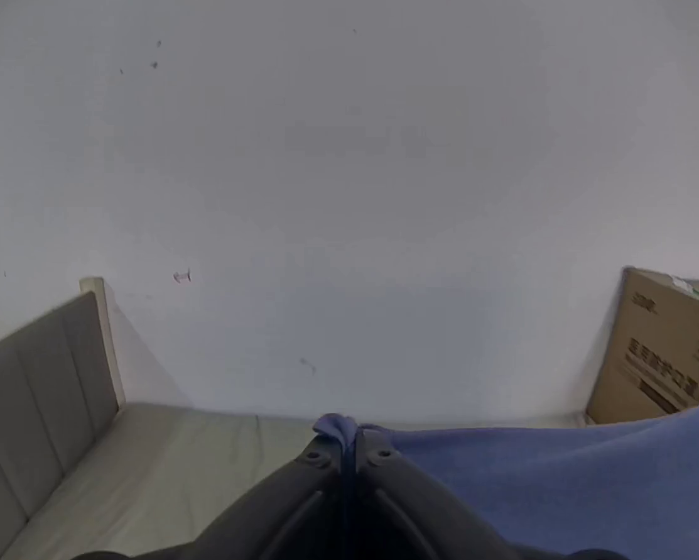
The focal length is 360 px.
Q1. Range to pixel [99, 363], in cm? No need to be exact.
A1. 81 centimetres

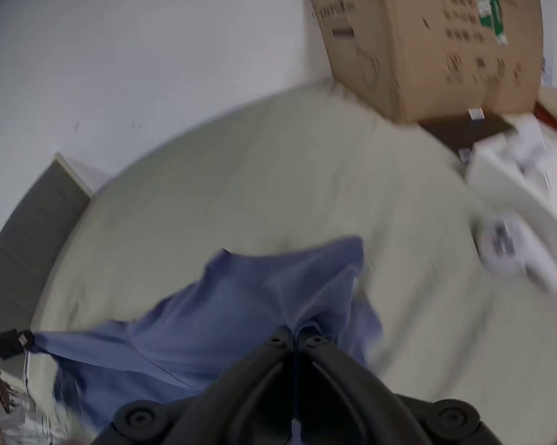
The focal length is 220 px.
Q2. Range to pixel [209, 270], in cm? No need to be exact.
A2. 30 centimetres

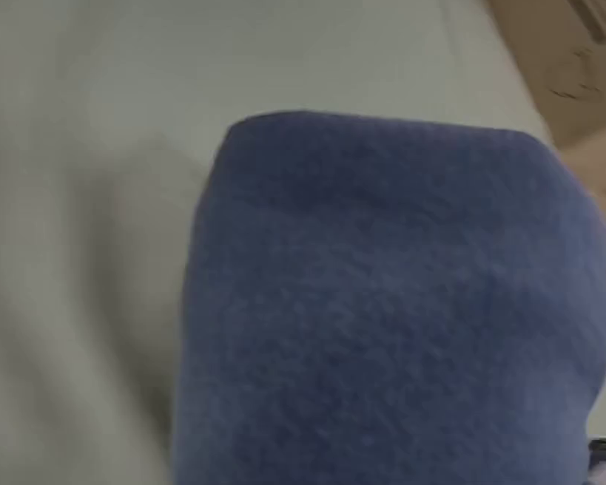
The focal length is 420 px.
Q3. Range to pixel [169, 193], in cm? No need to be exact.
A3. 17 centimetres

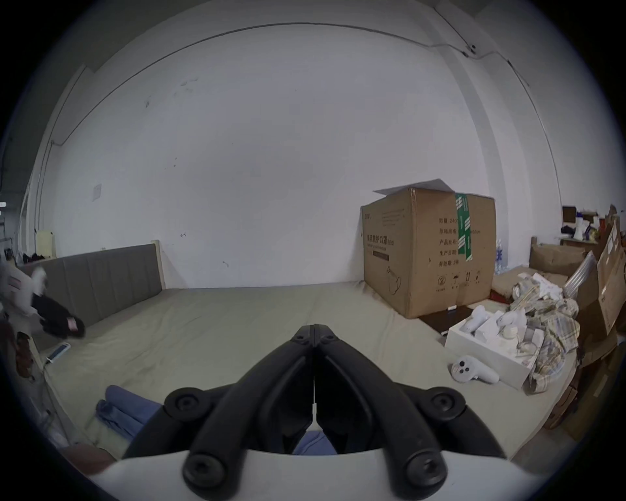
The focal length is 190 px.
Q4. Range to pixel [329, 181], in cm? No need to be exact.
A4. 114 centimetres

